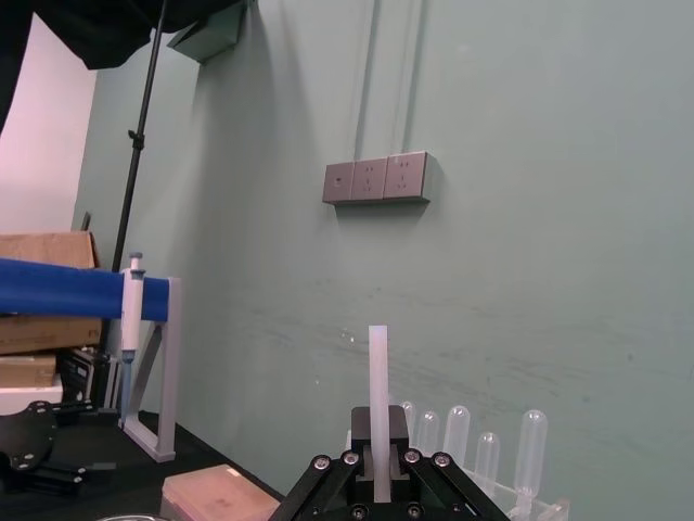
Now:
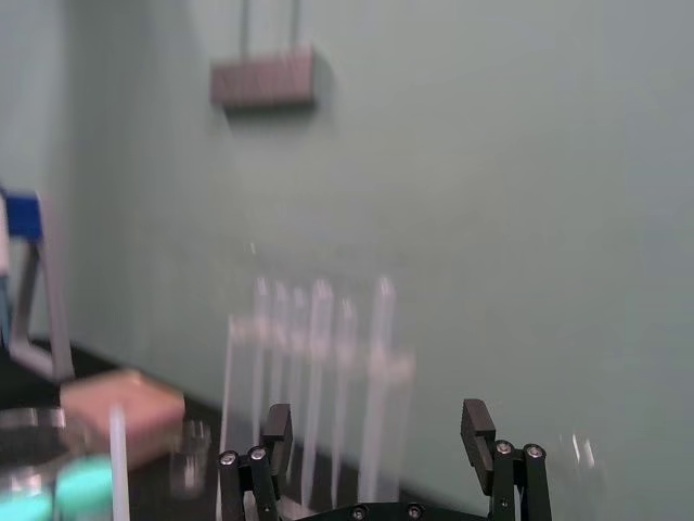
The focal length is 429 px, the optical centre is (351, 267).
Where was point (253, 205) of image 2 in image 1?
[356, 297]
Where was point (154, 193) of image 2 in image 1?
[262, 279]
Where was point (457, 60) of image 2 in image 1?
[578, 161]
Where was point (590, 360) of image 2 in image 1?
out of view
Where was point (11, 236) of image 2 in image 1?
[142, 313]
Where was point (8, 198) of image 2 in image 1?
[145, 278]
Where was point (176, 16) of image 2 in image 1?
[299, 126]
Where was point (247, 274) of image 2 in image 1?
[345, 365]
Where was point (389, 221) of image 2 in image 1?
[501, 323]
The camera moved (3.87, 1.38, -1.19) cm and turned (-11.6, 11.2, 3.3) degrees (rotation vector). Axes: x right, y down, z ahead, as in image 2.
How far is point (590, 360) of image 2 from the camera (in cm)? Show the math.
In image 1: out of view, so can't triangulate
Depth by eye ~ 58.8 cm
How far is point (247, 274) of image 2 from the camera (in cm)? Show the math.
In image 1: (345, 365)
Lens distortion: small
Corrected for the turn = (345, 365) rotated by (11.6, -11.2, -3.3) degrees = (264, 280)
Parallax in x = 264 - 247 = 17 px
Pixels from centre = 264 - 351 = -87 px
Depth = (focal length * move right - pixels from centre * move ahead) / parallax = (429 * 3.87 - (-87) * (-1.19)) / 17 = (1660.23 - 103.53) / 17 = 1556.7 / 17 = 91.6 cm
